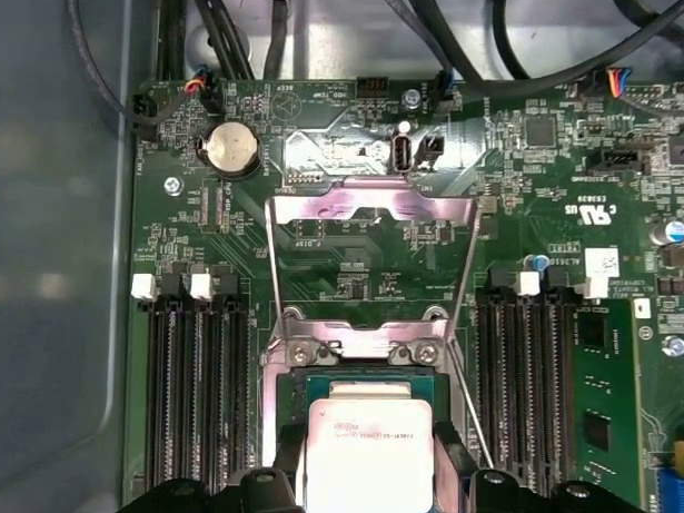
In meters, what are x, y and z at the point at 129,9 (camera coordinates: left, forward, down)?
(0.085, 0.175, -0.099)

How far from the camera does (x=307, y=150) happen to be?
6.93 inches

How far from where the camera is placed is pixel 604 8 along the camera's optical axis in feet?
0.644

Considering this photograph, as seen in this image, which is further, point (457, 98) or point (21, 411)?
point (457, 98)

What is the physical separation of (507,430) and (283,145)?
13.9cm

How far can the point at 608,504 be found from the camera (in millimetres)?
96

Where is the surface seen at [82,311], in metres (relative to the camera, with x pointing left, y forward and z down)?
(0.085, 0.145, 0.018)

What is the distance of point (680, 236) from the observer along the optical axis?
164 mm

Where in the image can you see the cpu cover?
[374, 200]

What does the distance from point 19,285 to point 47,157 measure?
3.8 centimetres

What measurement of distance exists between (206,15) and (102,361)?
148mm

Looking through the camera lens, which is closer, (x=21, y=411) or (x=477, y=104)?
(x=21, y=411)

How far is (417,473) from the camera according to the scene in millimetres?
146

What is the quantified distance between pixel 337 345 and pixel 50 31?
0.440 ft

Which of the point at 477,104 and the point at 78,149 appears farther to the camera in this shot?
the point at 477,104

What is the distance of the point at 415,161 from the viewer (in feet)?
0.576

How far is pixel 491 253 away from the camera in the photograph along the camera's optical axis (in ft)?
0.565

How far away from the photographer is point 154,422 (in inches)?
6.43
